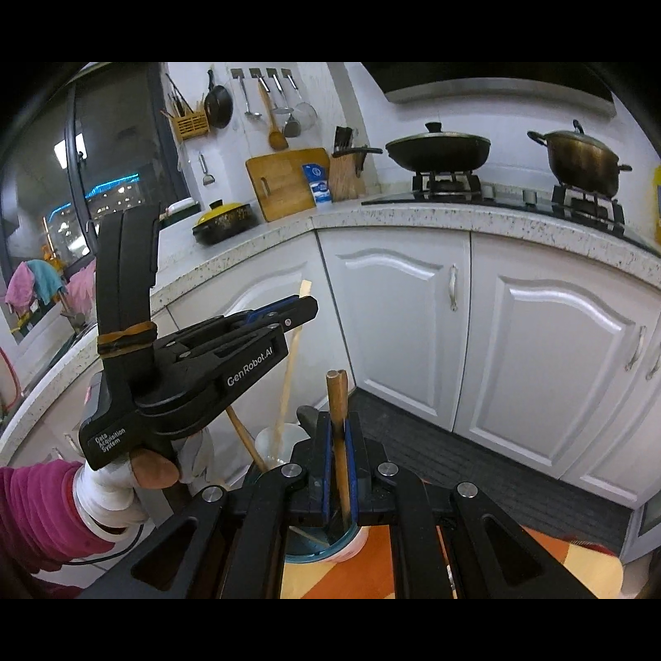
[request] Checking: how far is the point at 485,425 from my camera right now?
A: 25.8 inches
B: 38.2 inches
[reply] A
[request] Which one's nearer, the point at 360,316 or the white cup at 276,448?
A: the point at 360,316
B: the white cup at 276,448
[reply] B
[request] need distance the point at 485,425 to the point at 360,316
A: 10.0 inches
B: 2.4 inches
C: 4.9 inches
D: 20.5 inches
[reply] D
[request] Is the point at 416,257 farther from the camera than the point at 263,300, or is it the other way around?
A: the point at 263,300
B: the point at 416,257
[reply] A
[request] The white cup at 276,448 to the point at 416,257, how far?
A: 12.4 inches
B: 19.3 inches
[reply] B
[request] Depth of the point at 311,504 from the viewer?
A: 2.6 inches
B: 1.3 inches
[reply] A
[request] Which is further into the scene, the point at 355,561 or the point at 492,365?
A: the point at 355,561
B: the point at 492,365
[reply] B
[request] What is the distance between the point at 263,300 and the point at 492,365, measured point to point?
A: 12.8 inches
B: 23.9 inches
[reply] B
